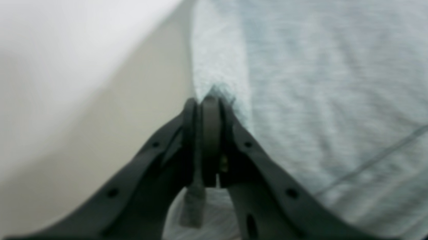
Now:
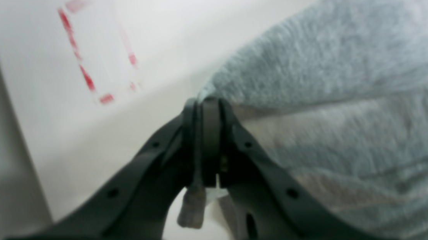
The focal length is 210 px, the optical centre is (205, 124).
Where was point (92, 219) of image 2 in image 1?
on the gripper
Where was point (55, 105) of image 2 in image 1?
out of view
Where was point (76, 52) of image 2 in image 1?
out of view
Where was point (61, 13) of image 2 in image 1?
out of view
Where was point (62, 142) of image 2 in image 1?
out of view
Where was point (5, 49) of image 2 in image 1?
out of view
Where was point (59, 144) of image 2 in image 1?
out of view
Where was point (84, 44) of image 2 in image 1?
out of view
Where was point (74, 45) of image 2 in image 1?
out of view
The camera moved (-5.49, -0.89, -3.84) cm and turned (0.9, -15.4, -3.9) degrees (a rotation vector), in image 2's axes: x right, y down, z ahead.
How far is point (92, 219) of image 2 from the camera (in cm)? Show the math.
In image 1: it moves with the camera, so can't triangulate
Depth by eye ≈ 5.4 cm
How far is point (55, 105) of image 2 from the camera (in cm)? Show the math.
In image 1: out of view, so can't triangulate
Depth by eye ≈ 31.6 cm
